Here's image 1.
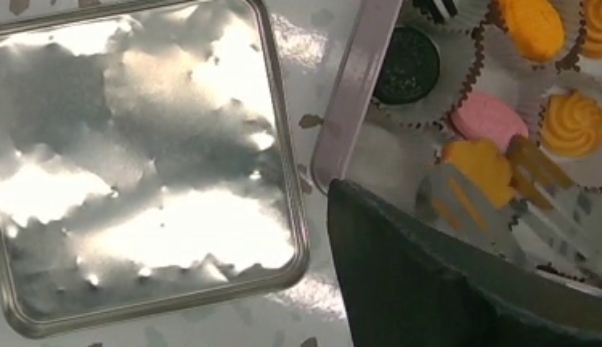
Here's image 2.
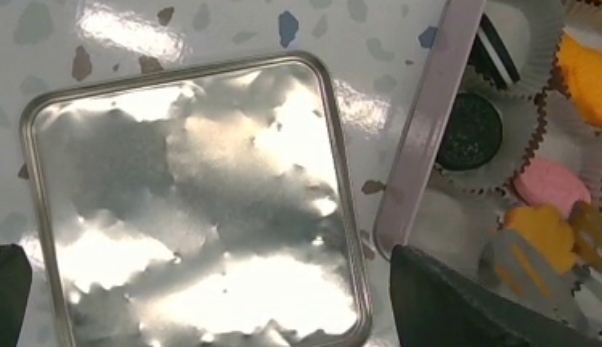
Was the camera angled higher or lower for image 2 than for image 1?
higher
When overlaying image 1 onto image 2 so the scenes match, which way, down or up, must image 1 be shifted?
down
